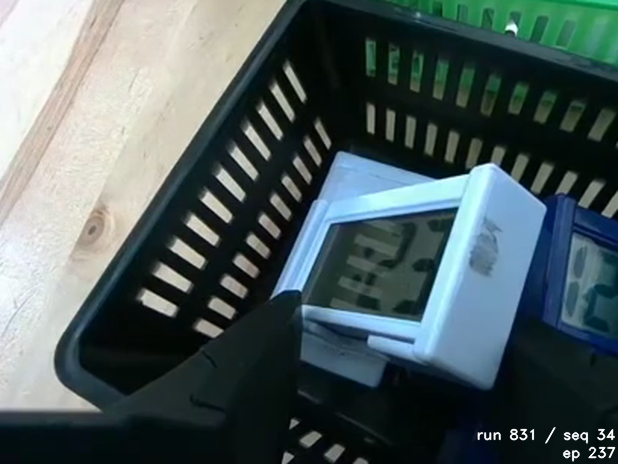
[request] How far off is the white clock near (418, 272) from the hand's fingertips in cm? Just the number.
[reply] 2.3
